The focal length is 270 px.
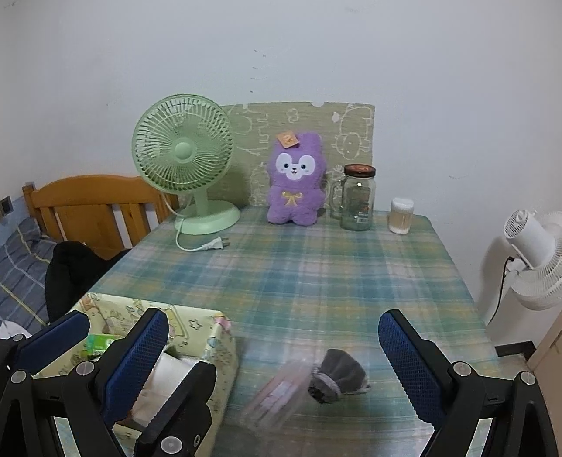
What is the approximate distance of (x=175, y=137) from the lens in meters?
0.48

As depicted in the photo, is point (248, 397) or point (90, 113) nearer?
point (248, 397)

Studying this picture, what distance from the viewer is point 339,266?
48.3cm

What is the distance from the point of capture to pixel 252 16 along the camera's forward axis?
0.51 m

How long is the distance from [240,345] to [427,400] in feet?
1.00

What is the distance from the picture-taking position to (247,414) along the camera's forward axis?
0.24 meters

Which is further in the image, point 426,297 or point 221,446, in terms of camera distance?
point 426,297

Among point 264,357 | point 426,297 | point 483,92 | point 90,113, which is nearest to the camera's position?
point 264,357

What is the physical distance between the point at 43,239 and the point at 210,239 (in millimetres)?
967

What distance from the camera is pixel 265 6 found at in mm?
495

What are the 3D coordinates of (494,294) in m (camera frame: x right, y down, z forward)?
(0.788, 0.233, 0.738)

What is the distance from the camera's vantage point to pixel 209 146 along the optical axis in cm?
51.1

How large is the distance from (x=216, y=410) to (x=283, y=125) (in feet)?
2.02

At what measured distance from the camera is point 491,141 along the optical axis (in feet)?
1.77

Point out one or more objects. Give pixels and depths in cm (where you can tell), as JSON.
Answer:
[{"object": "white fan", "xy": [546, 259]}, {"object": "purple plush toy", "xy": [297, 181], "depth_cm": 60.0}, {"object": "cotton swab tub", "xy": [400, 216], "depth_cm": 56.6}, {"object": "grey sock", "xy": [338, 373], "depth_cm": 24.8}, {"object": "glass jar", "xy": [358, 198]}, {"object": "green fan", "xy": [186, 163], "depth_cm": 50.2}]

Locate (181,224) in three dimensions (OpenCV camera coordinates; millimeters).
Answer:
(-245, -12, 636)

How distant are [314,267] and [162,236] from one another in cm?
38.1

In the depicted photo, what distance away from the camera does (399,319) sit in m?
0.10
